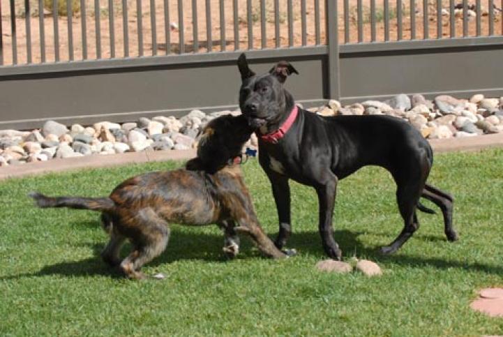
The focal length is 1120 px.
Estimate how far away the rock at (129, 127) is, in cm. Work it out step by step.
Edges: (122, 129), (136, 122)
Real size ≈ 18.1 cm
Apparent size = √((136 − 122)² + (129 − 122)²) = 16 px
Depth = focal length × real size / apparent size = 1120 × 18.1 / 16 = 1267.0 cm
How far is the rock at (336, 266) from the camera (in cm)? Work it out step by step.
Edges: (315, 264), (353, 267)
Real size ≈ 27.2 cm
Apparent size = √((353 − 315)² + (267 − 264)²) = 38 px
Depth = focal length × real size / apparent size = 1120 × 27.2 / 38 = 801.7 cm
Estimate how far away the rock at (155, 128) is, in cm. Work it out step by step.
Edges: (146, 128), (163, 128)
Real size ≈ 20.0 cm
Apparent size = 163 − 146 = 17 px
Depth = focal length × real size / apparent size = 1120 × 20.0 / 17 = 1317.6 cm
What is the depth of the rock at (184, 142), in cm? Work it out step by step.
Edges: (173, 141), (194, 141)
Real size ≈ 23.5 cm
Apparent size = 194 − 173 = 21 px
Depth = focal length × real size / apparent size = 1120 × 23.5 / 21 = 1253.3 cm
